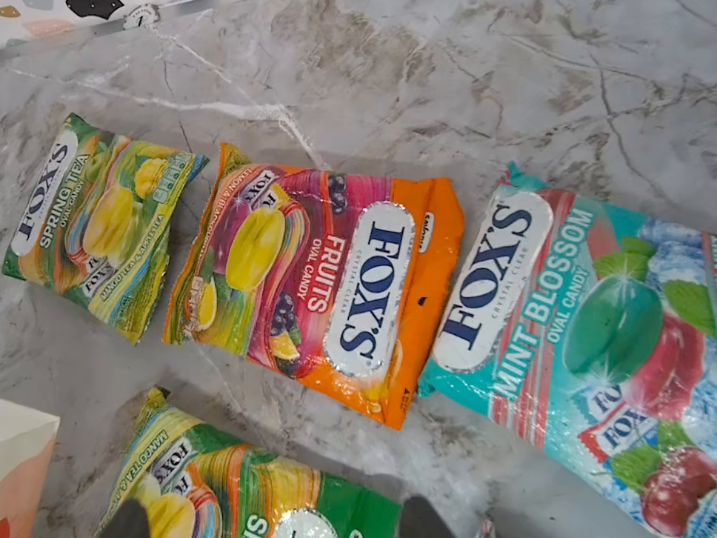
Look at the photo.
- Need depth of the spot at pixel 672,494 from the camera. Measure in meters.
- 0.237 m
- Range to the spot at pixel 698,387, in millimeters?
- 233 mm
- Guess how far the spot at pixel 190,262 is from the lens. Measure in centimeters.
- 31.1 cm
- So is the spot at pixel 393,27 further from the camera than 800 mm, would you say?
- No
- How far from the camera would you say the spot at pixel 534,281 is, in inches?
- 10.2 in
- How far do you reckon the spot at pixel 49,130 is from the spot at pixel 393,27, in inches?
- 12.5 in
